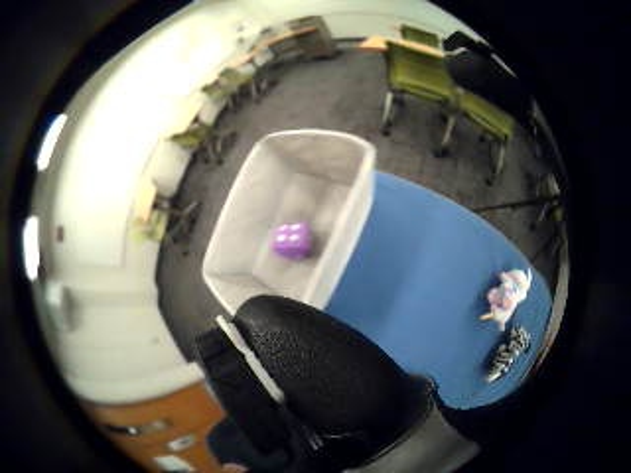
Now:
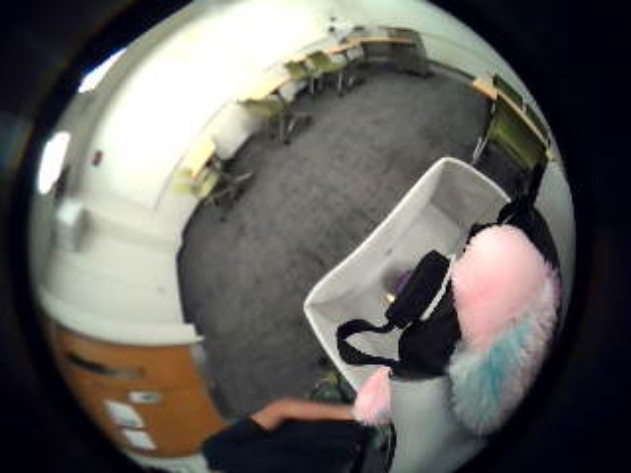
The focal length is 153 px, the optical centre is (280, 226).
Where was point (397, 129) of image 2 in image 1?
[312, 116]
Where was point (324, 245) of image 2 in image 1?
hidden
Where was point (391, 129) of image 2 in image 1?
[307, 118]
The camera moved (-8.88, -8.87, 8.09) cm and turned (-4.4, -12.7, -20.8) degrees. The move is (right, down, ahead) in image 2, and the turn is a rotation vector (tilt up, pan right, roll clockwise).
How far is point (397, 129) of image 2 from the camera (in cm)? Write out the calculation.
In image 1: (312, 116)
Lens distortion: too large to triangulate
Estimated depth ≈ 106.9 cm
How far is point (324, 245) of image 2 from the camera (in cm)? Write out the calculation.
In image 1: hidden, so can't triangulate
Estimated depth ≈ 118.2 cm
